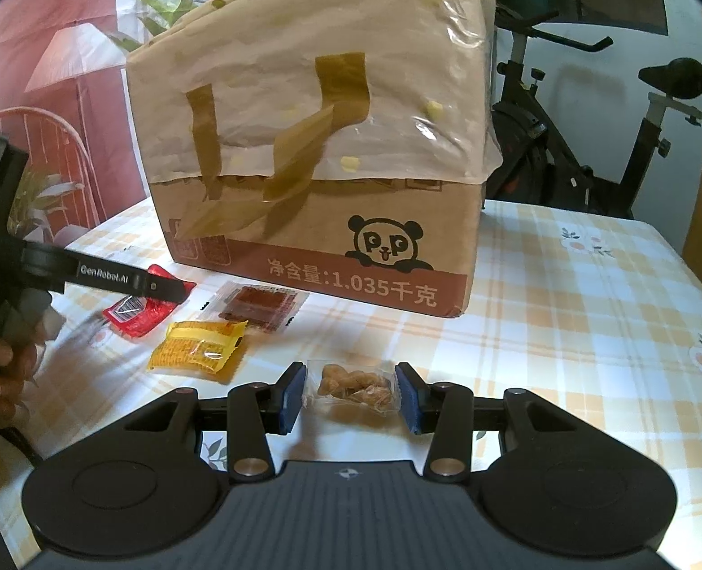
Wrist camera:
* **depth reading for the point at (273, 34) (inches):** 5.7
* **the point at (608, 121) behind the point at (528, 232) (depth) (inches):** 21.2
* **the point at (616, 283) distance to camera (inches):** 8.6
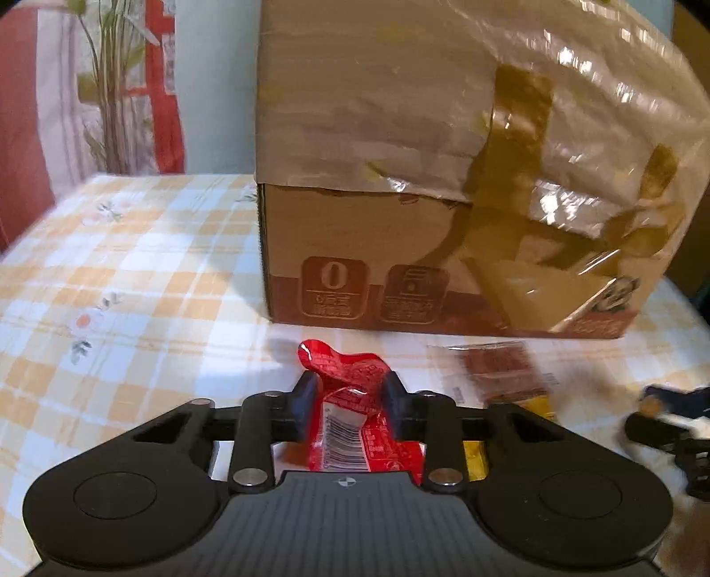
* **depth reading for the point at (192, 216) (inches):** 11.3
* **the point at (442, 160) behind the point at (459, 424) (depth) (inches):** 1.8
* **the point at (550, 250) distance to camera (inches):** 5.9
